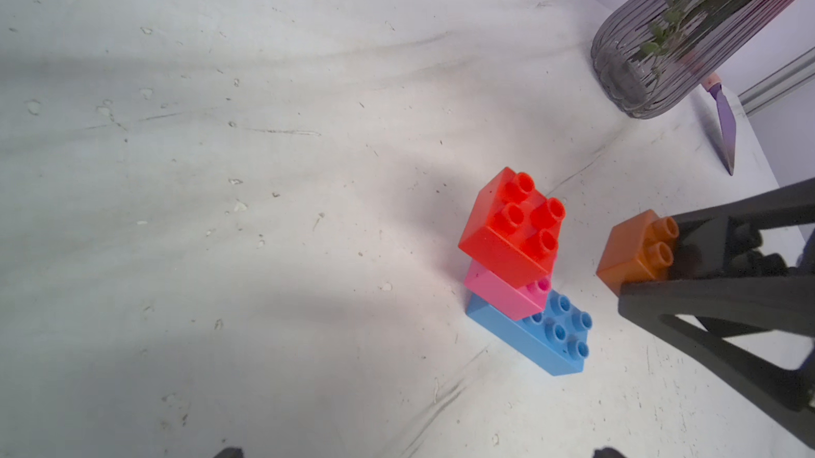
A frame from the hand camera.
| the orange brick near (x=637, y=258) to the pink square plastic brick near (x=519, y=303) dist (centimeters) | 5 |
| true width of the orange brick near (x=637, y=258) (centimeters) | 3 |
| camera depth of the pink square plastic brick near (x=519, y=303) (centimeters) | 15 |
